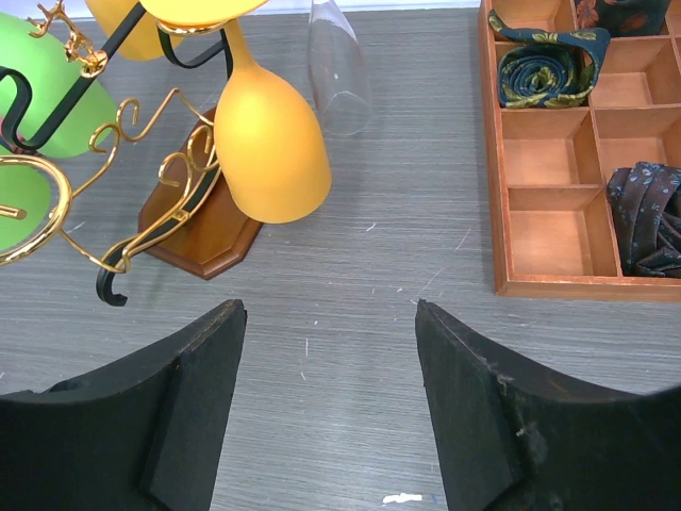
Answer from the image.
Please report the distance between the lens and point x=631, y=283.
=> ~32.9 cm
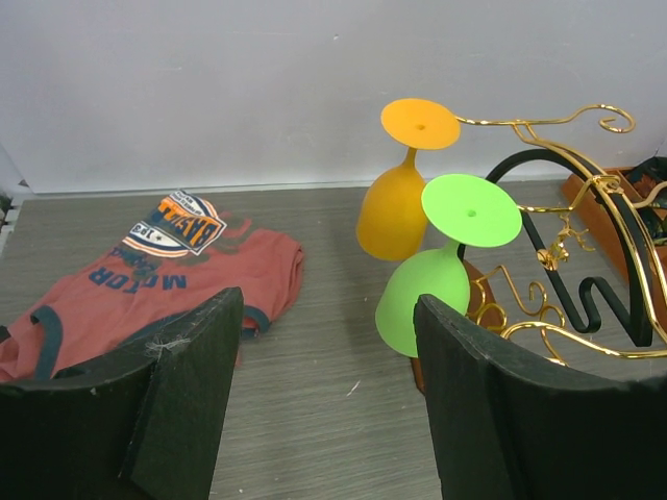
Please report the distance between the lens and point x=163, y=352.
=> ~8.6 cm
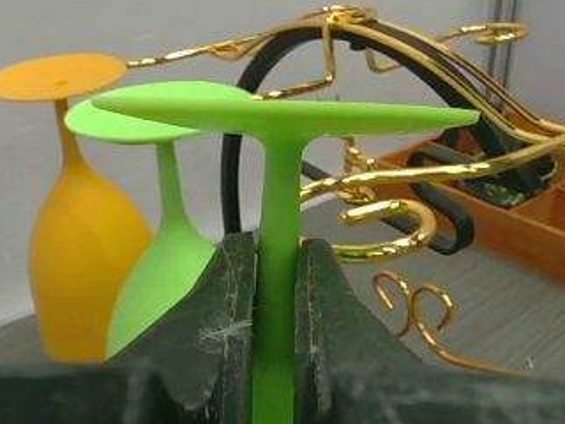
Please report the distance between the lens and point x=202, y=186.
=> ~70.8 cm
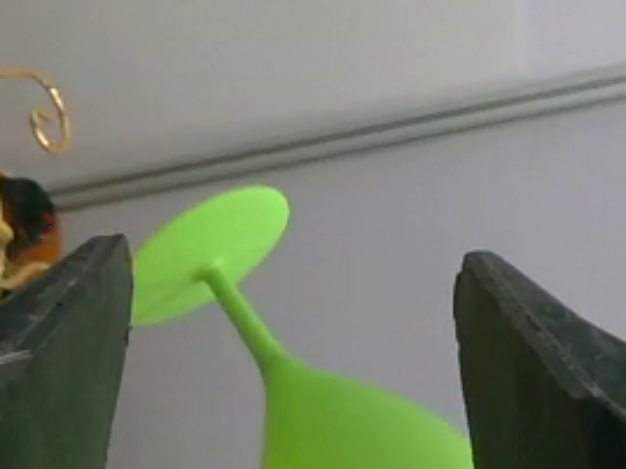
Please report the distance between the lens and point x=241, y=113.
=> ~94.2 cm
